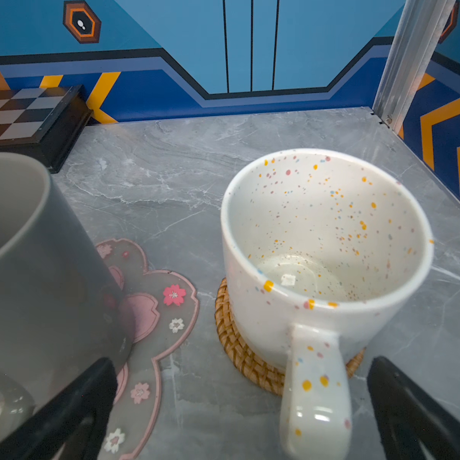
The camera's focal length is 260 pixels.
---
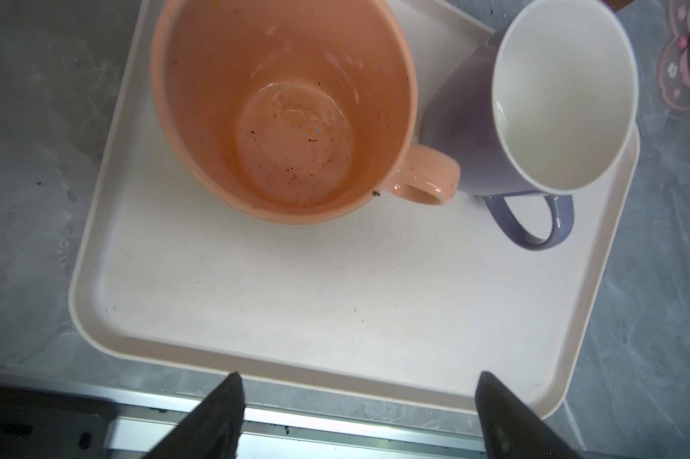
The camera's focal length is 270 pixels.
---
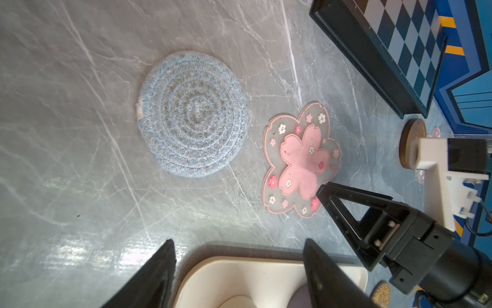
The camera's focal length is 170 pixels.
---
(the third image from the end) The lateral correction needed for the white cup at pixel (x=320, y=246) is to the right.
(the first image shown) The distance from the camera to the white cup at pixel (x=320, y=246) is 18.2 cm.
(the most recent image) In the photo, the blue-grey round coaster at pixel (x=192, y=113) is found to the left of the gripper.
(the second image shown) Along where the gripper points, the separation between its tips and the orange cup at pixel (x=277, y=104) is 12.6 cm.
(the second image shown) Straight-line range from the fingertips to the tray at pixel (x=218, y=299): 13.1 cm.
